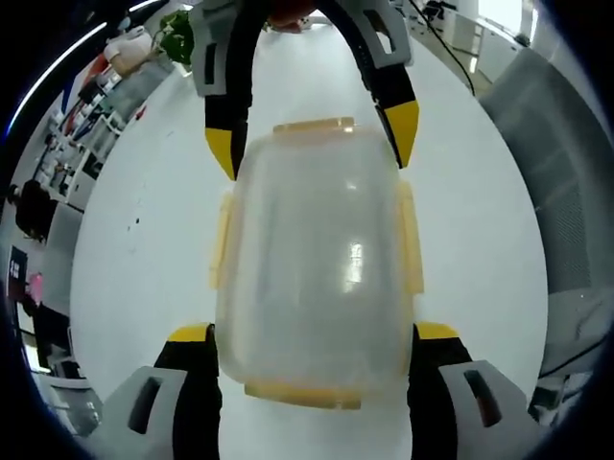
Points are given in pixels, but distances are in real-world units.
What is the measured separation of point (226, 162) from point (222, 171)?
0.135 metres

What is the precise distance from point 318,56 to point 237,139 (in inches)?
15.15

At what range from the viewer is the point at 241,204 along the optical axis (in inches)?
6.93

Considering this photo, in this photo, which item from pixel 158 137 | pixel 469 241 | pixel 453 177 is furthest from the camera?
pixel 158 137

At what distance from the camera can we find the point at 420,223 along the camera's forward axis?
16.9cm

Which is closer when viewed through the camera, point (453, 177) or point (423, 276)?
point (423, 276)

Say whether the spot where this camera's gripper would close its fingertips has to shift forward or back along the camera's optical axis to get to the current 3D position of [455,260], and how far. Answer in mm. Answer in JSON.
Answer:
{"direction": "forward", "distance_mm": 27}

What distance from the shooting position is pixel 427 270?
0.154m

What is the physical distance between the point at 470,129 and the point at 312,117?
8.86 inches

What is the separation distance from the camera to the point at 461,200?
0.546ft

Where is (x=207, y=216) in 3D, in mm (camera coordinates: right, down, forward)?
(-126, -18, 222)

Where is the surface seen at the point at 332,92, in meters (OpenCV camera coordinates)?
(0.031, -0.211, 0.257)

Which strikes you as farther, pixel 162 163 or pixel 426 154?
pixel 162 163

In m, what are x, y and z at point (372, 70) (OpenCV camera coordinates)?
(0.030, -0.080, 0.075)

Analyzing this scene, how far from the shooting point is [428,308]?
0.472 feet

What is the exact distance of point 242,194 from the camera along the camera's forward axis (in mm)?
179

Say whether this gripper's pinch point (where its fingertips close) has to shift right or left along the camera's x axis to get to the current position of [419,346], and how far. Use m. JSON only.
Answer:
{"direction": "right", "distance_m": 0.050}

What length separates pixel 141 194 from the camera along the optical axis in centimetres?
28.5

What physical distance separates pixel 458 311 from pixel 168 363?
0.205 m

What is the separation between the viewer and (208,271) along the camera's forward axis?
19.7 cm

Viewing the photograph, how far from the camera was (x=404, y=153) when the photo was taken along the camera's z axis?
11.0 cm

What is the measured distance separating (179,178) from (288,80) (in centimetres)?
25.3

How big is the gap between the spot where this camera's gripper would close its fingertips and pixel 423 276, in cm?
10.3

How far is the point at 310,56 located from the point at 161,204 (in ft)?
1.390

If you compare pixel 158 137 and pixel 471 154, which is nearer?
pixel 471 154

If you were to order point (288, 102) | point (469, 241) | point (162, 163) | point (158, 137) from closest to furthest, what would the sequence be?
point (469, 241) < point (288, 102) < point (162, 163) < point (158, 137)

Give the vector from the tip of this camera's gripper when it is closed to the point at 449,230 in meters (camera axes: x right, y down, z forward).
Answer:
(0.132, -0.051, 0.037)
